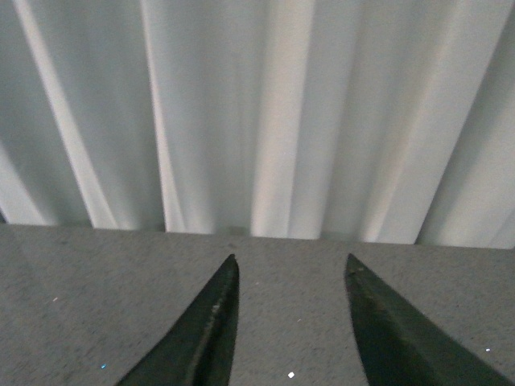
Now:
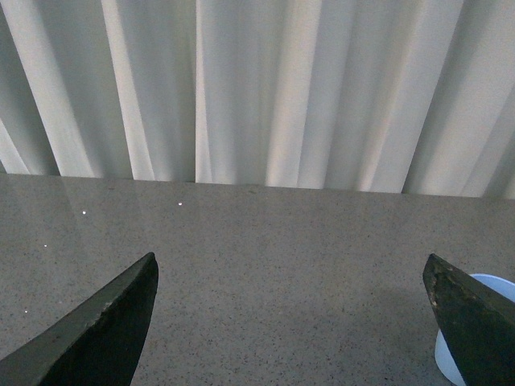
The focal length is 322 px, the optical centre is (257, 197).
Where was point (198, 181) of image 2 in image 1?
[169, 230]
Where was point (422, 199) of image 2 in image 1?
[440, 250]
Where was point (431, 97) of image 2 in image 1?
[457, 137]
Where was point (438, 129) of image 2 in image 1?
[463, 173]
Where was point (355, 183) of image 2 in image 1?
[358, 234]
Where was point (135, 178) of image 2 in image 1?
[95, 226]
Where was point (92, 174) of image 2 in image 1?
[45, 222]
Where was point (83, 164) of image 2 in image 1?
[31, 212]
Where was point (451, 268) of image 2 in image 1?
on the gripper
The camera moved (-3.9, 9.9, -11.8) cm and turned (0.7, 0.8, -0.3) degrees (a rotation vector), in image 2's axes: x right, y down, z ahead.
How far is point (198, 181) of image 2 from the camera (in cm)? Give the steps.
Match in image 1: (169, 230)
Lens distortion: small
Corrected for the turn = (169, 230) rotated by (-0.7, -0.8, 0.3) degrees = (164, 234)
Parallax in y = 234 - 181 = 53 px
Pixels from centre = 234 - 197 = 37 px
Depth = (focal length · move down - pixels from centre · move ahead) / parallax = (322 · 9.9 - 37 · (-11.8)) / 53 = (3187.8 - (-436.6)) / 53 = 3624.4 / 53 = 68.4 cm
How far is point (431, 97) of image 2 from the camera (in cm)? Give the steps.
Match in image 1: (457, 137)
Lens distortion: small
Corrected for the turn = (457, 137) rotated by (-0.7, -0.8, 0.3) degrees = (451, 143)
Parallax in y = 143 - 97 = 46 px
Pixels from centre = 143 - 197 = -54 px
Depth = (focal length · move down - pixels from centre · move ahead) / parallax = (322 · 9.9 - (-54) · (-11.8)) / 46 = (3187.8 - 637.2) / 46 = 2550.6 / 46 = 55.4 cm
